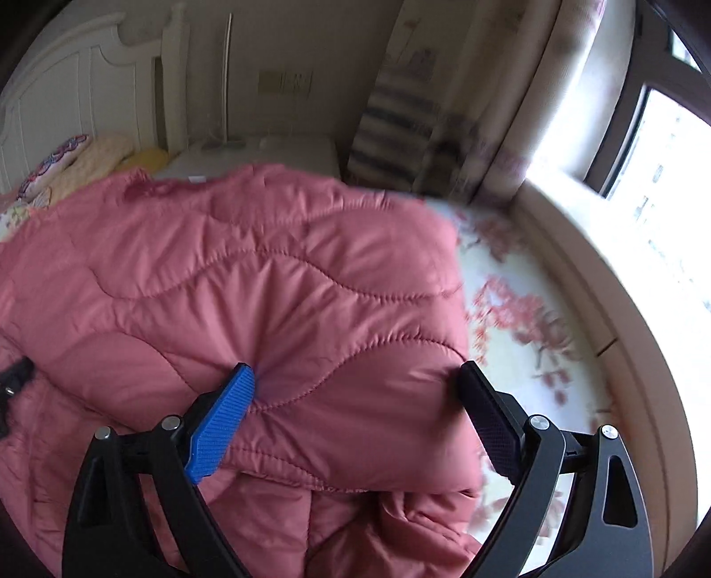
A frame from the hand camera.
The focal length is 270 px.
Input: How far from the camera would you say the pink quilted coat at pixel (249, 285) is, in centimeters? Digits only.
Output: 12.5
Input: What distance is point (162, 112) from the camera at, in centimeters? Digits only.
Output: 60.9
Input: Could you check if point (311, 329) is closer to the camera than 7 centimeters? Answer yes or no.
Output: No
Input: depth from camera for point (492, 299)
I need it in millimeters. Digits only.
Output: 215
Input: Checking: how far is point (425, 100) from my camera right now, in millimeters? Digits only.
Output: 491
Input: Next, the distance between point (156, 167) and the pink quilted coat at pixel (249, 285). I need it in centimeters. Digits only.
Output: 85.1
